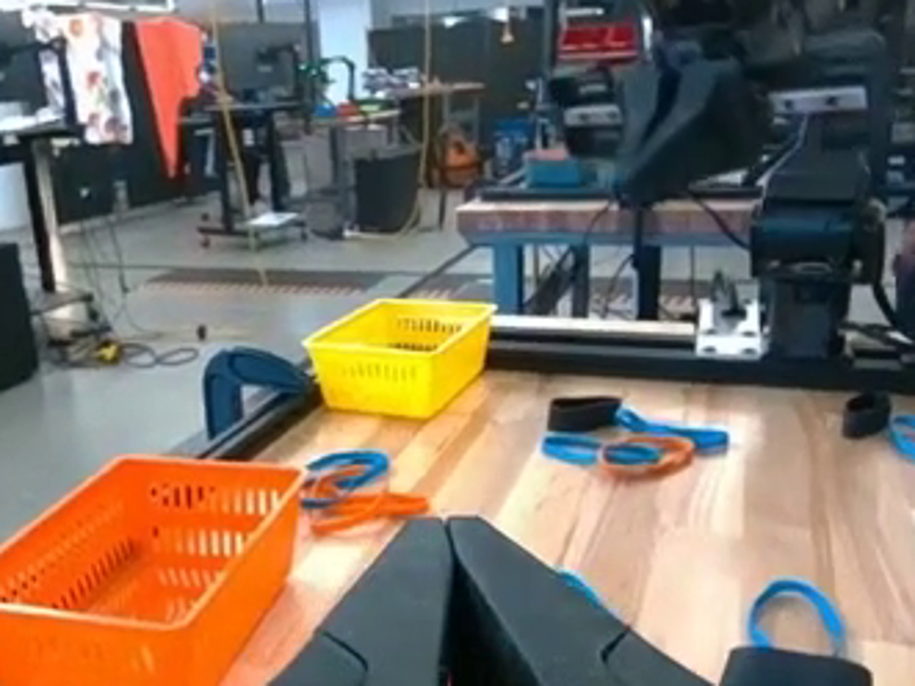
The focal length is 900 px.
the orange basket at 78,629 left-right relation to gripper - Left
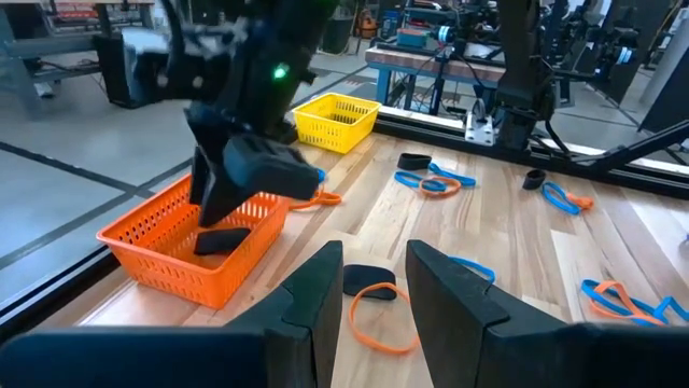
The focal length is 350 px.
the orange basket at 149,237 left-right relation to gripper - Left
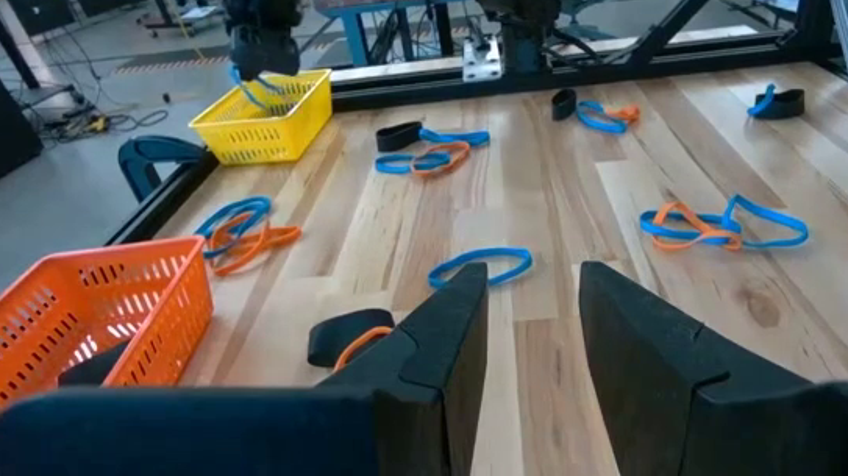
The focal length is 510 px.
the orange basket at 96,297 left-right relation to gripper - Left
